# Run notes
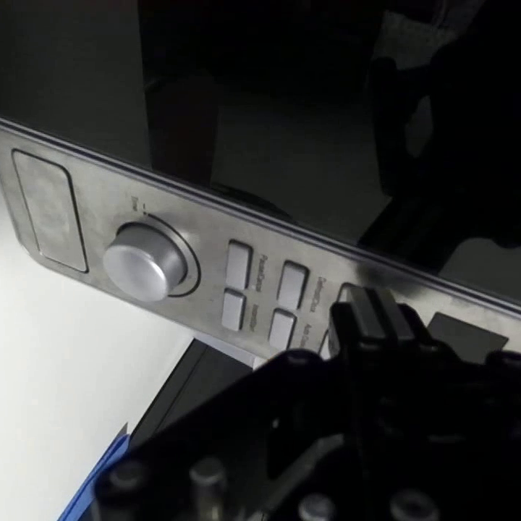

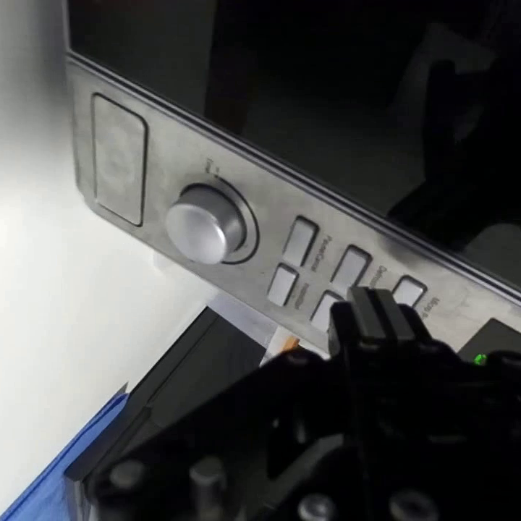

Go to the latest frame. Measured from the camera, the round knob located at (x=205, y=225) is 8.0 inches away.
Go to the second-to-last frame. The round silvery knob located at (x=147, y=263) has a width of 1.1 inches.
